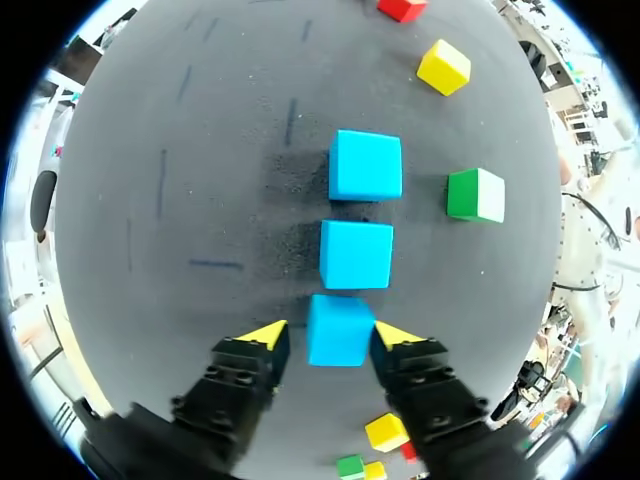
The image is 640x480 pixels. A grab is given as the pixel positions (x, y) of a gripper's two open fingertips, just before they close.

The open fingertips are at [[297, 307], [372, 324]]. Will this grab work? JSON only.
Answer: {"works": true}

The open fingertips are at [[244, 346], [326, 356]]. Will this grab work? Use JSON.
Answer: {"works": false, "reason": "finger_hits_object"}

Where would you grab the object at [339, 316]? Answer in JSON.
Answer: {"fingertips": [[290, 318], [374, 326]]}

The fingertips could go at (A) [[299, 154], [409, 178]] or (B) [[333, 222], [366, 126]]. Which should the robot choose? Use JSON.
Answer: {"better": "A", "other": "blocked"}

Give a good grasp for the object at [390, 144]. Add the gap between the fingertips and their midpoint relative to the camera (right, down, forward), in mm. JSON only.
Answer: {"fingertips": [[284, 165], [419, 181]], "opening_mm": 78, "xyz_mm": [15, -39, 109]}

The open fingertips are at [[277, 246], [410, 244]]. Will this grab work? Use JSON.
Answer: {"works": true}

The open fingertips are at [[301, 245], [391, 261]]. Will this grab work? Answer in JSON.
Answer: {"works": true}

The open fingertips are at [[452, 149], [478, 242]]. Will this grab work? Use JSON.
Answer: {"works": true}

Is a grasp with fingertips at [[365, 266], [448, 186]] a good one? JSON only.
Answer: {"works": false, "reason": "finger_hits_object"}

